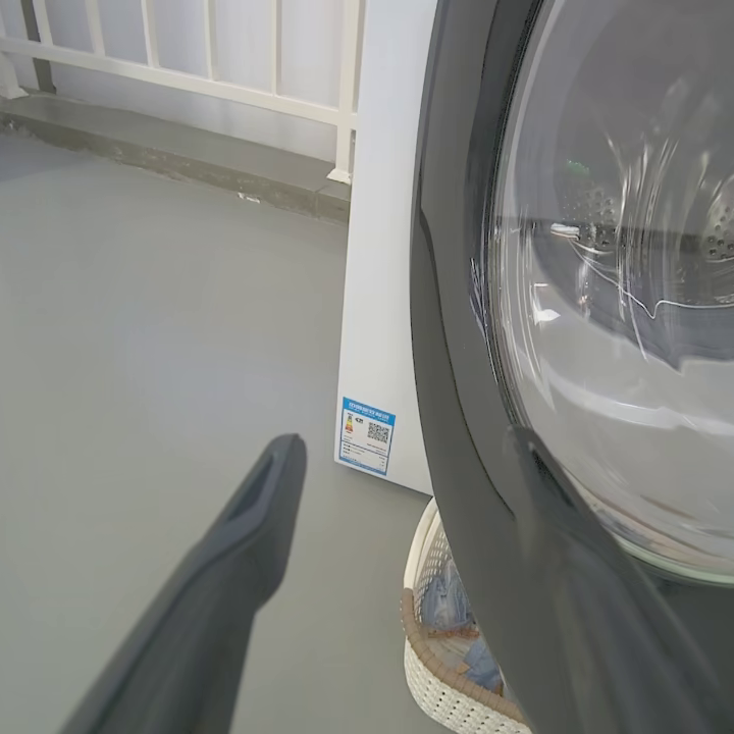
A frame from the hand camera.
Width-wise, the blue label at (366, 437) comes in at 2.5 in.
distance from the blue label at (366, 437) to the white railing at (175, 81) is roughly 42.5 in
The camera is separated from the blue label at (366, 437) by 22.6 in.
